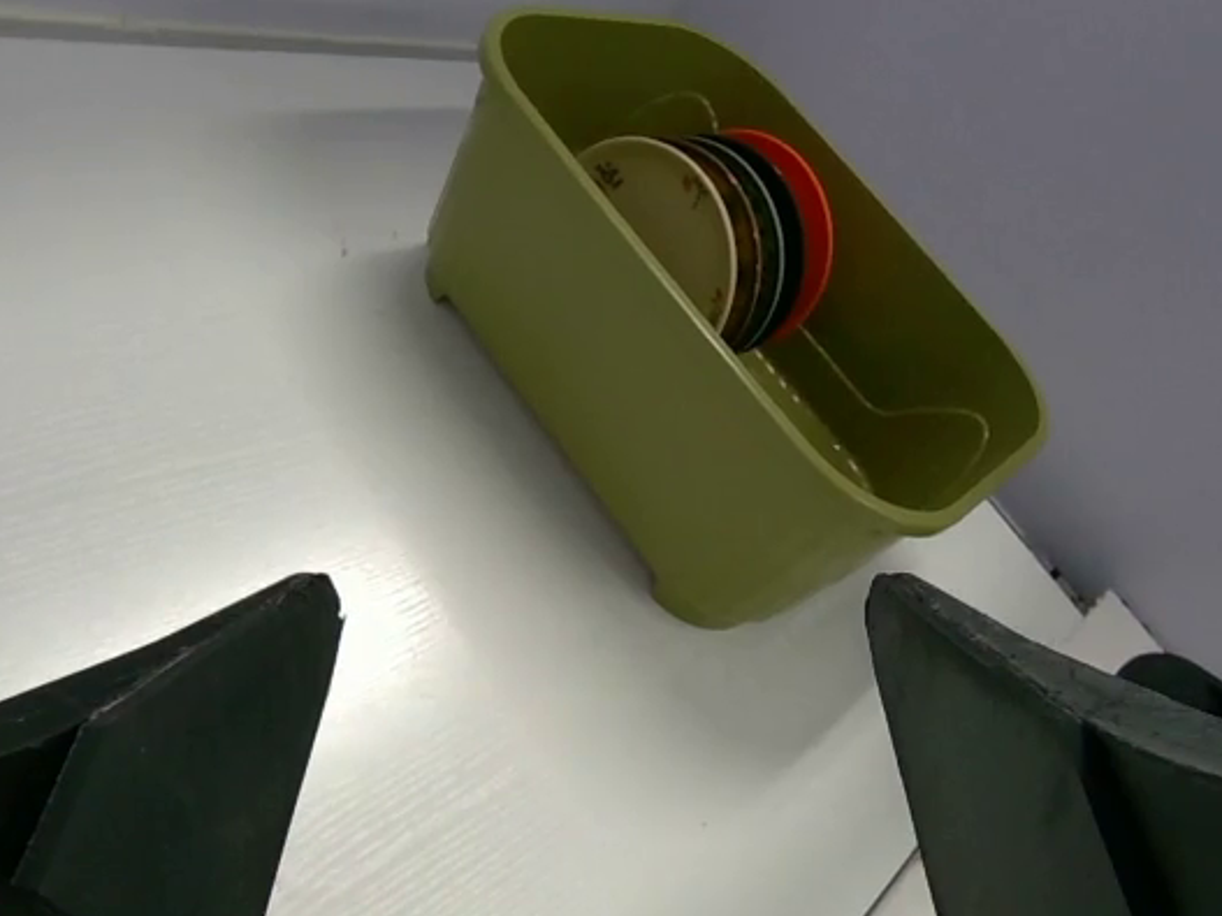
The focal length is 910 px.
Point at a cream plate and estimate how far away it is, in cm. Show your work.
Position in the image: (662, 193)
Edges: (618, 137), (734, 285)
Apparent span = √((734 − 618)² + (285 − 137)²) = 188 px
Physical span ≈ 11.5 cm
Depth = focal length × physical span / apparent span = 910 × 11.5 / 188 = 55.7 cm
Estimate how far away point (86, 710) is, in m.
0.088
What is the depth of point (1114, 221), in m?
0.731
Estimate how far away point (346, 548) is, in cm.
45.2
